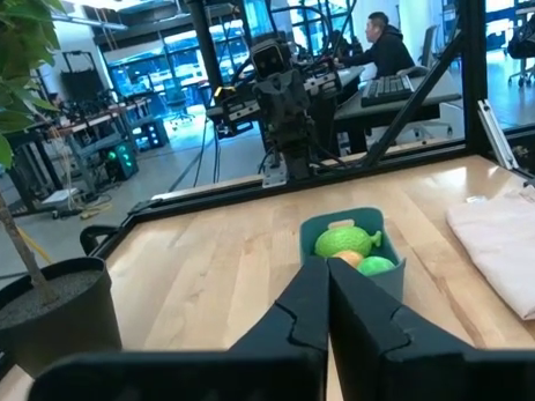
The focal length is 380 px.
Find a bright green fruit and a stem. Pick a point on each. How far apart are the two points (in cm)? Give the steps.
Bright green fruit: pixel (342, 238), depth: about 45.5 cm
Stem: pixel (39, 282), depth: about 36.7 cm
Offset across the image: about 31.3 cm
Depth offset = 45.5 - 36.7 = 8.8 cm
Total distance = sqrt(offset across the image^2 + depth offset^2) = sqrt(31.3^2 + 8.8^2) = 32.5 cm
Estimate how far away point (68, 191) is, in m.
3.939
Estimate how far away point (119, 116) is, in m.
4.729
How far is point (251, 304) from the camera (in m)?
0.445
